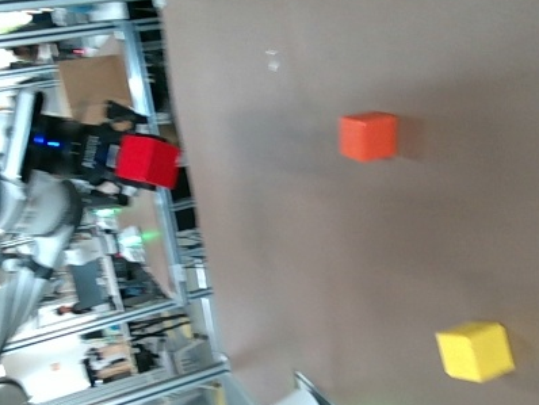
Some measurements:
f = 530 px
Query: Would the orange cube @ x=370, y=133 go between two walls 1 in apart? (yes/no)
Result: No
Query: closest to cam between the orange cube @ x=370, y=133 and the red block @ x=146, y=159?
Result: red block
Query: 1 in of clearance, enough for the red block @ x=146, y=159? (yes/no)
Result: No
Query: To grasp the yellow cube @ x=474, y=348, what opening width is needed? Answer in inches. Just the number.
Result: 2.7
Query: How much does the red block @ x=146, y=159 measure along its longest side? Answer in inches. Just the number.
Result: 2.4
